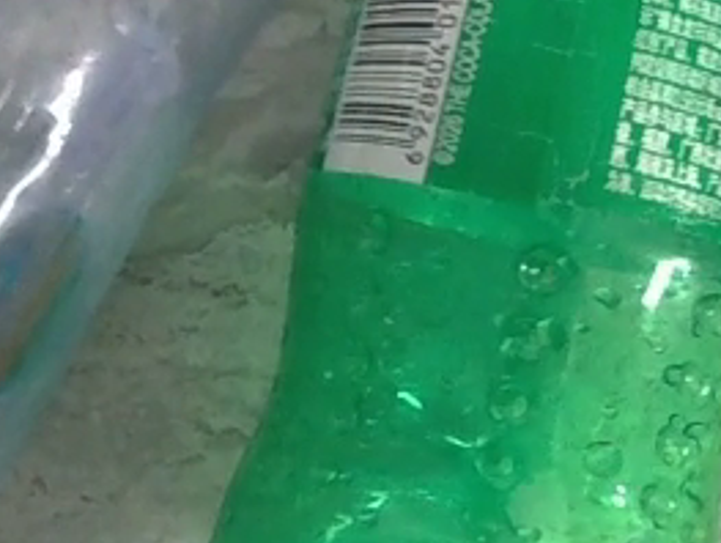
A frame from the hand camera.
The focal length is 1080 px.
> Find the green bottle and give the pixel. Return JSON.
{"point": [533, 300]}
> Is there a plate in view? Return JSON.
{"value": false}
